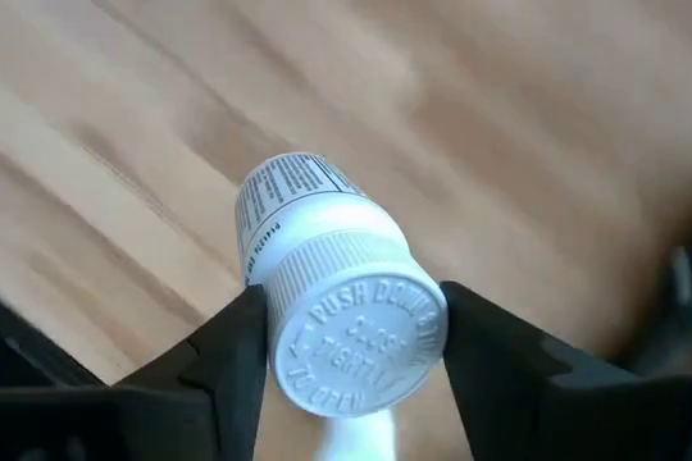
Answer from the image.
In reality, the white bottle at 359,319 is 1.3 in wide.
